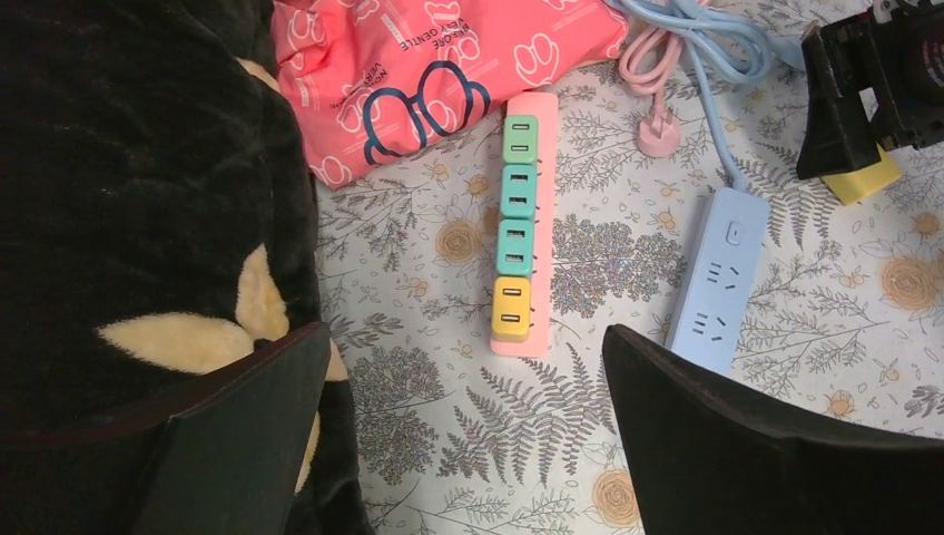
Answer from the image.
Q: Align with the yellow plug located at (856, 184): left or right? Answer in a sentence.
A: For the yellow plug located at (856, 184), it's right.
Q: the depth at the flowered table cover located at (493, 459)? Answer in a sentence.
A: It's about 36.8 cm away.
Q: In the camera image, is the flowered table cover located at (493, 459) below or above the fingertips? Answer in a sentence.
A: In the camera image, the flowered table cover located at (493, 459) is below the fingertips.
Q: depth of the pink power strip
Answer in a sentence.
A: It's 41.4 cm away.
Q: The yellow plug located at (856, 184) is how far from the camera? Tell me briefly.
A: Looks like 38.1 cm.
